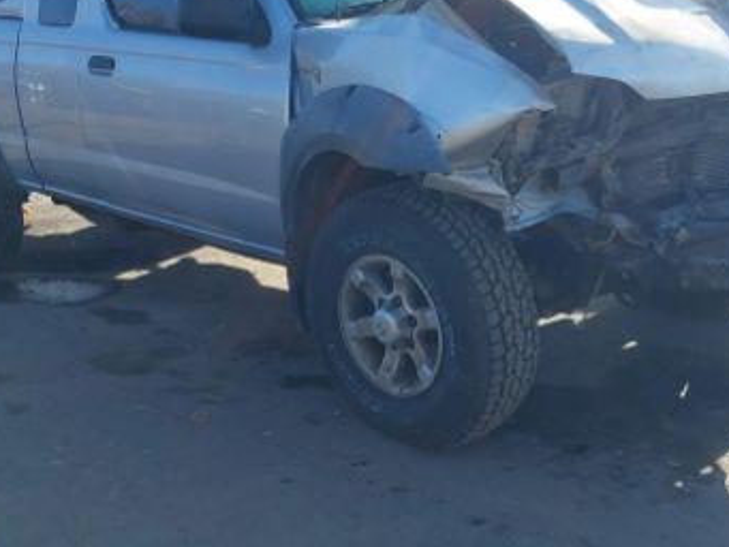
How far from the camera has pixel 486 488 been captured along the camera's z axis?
13.3 ft

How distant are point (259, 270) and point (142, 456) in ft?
8.55

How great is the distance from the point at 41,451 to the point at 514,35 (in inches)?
91.2

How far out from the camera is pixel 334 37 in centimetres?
435

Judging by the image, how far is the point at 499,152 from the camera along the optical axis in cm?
397

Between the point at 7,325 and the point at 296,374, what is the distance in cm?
168

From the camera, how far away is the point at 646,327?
5.56 meters

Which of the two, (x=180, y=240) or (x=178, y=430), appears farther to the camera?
(x=180, y=240)

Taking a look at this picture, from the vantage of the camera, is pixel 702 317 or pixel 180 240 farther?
pixel 180 240

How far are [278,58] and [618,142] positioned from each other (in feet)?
4.46

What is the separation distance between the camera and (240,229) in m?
5.15

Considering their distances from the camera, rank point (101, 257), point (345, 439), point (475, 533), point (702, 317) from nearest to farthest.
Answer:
point (475, 533)
point (345, 439)
point (702, 317)
point (101, 257)

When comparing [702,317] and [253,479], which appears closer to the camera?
[253,479]

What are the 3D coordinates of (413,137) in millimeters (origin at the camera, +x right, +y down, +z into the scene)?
(163, -450, 3917)

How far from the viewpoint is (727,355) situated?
17.0 ft

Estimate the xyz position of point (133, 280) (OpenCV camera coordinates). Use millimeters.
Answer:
(-1306, 42, 6712)

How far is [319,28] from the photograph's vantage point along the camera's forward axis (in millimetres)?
4446

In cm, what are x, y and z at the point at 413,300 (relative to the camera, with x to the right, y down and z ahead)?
(18, 10, 426)

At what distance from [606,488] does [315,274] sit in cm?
134

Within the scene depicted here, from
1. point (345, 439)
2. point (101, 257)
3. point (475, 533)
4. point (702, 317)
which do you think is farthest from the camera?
point (101, 257)

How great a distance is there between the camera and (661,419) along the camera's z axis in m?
4.56

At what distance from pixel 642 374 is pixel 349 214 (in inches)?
60.8

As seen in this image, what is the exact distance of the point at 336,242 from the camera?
4.37 m
